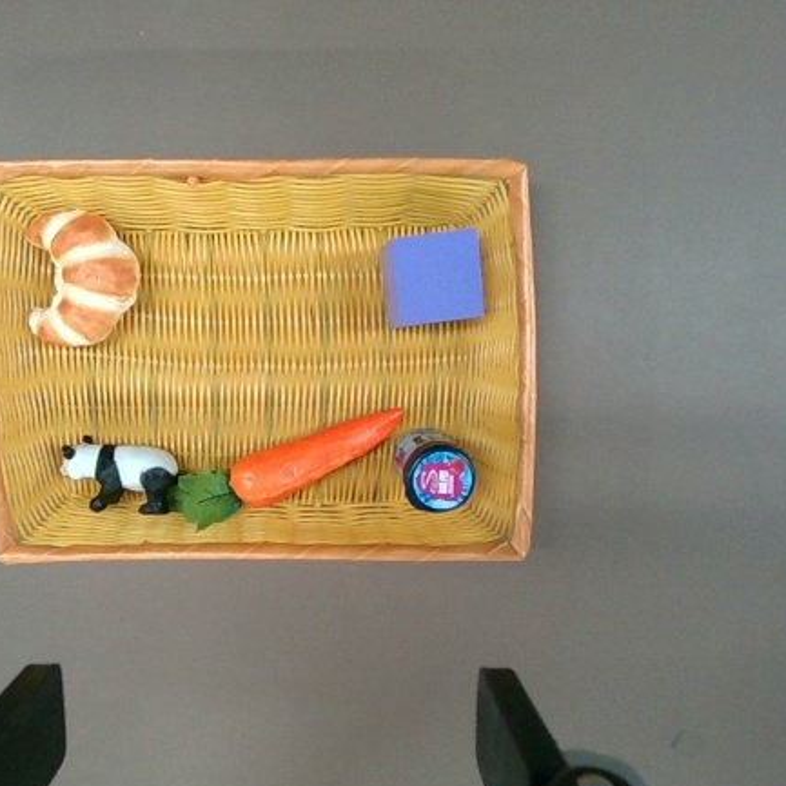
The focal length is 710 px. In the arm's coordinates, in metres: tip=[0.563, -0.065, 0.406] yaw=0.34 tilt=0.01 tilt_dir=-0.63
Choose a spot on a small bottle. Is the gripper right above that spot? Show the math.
Small bottle: at (436, 467)
Going straight down, the gripper lands at: (299, 480)
Gap right in the image ≈ 0.095 m
Gap up in the image ≈ 0.015 m
Image right, in the arm's axes = (cos(yaw), sin(yaw)) = (cos(0.34), sin(0.34)) = (0.943, 0.333)
Image up, in the arm's axes = (-sin(yaw), cos(yaw)) = (-0.333, 0.943)
Move = gap right × image right + gap up × image up = 0.095 × (0.943, 0.333) + 0.015 × (-0.333, 0.943) = (0.085, 0.046) m
Target = tip + move = (0.563, -0.065) + (0.085, 0.046) = (0.648, -0.019) m
Length of the move = √(0.085² + 0.046²) = 0.097 m
Lined up (within 0.02 m)? 0.097 ≥ 0.02, so no
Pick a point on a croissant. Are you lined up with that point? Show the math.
Croissant: at (97, 267)
Going straight down, the gripper lands at: (299, 480)
Gap right in the image ≈ -0.139 m
Gap up in the image ≈ 0.158 m
Image right, in the arm's axes = (cos(yaw), sin(yaw)) = (cos(0.34), sin(0.34)) = (0.943, 0.333)
Image up, in the arm's axes = (-sin(yaw), cos(yaw)) = (-0.333, 0.943)
Move = gap right × image right + gap up × image up = -0.139 × (0.943, 0.333) + 0.158 × (-0.333, 0.943) = (-0.184, 0.103) m
Target = tip + move = (0.563, -0.065) + (-0.184, 0.103) = (0.379, 0.038) m
Length of the move = √((-0.184)² + 0.103²) = 0.211 m
Lined up (within 0.02 m)? 0.211 ≥ 0.02, so no
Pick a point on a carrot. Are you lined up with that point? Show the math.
Carrot: at (265, 476)
Going straight down, the gripper lands at: (299, 480)
Gap right in the image ≈ -0.025 m
Gap up in the image ≈ 0.004 m
Image right, in the arm's axes = (cos(yaw), sin(yaw)) = (cos(0.34), sin(0.34)) = (0.943, 0.333)
Image up, in the arm's axes = (-sin(yaw), cos(yaw)) = (-0.333, 0.943)
Move = gap right × image right + gap up × image up = -0.025 × (0.943, 0.333) + 0.004 × (-0.333, 0.943) = (-0.025, -0.005) m
Target = tip + move = (0.563, -0.065) + (-0.025, -0.005) = (0.538, -0.070) m
Length of the move = √((-0.025)² + (-0.005)²) = 0.025 m
Lined up (within 0.02 m)? 0.025 ≥ 0.02, so no
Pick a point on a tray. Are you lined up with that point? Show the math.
Tray: at (255, 343)
Going straight down, the gripper lands at: (299, 480)
Gap right in the image ≈ -0.033 m
Gap up in the image ≈ 0.104 m
Image right, in the arm's axes = (cos(yaw), sin(yaw)) = (cos(0.34), sin(0.34)) = (0.943, 0.333)
Image up, in the arm's axes = (-sin(yaw), cos(yaw)) = (-0.333, 0.943)
Move = gap right × image right + gap up × image up = -0.033 × (0.943, 0.333) + 0.104 × (-0.333, 0.943) = (-0.066, 0.087) m
Target = tip + move = (0.563, -0.065) + (-0.066, 0.087) = (0.497, 0.022) m
Length of the move = √((-0.066)² + 0.087²) = 0.109 m
Lined up (within 0.02 m)? 0.109 ≥ 0.02, so no
